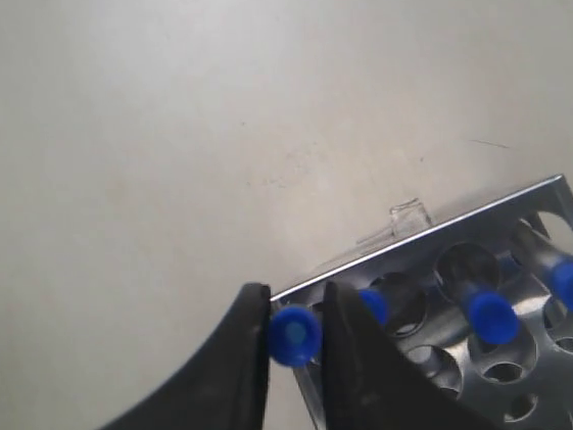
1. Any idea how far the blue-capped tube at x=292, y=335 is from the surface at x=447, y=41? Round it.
~21 centimetres
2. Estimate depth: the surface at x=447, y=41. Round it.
~26 centimetres
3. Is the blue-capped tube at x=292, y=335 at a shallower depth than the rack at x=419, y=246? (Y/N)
Y
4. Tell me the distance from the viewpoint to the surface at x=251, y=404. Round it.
~8 centimetres
